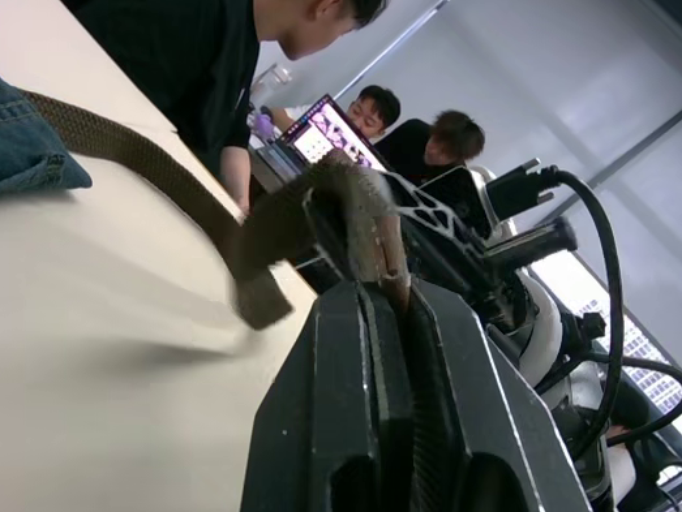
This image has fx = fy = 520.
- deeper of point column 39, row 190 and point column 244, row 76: Point column 244, row 76.
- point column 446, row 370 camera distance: 6.3 cm.
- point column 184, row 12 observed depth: 86.7 cm.
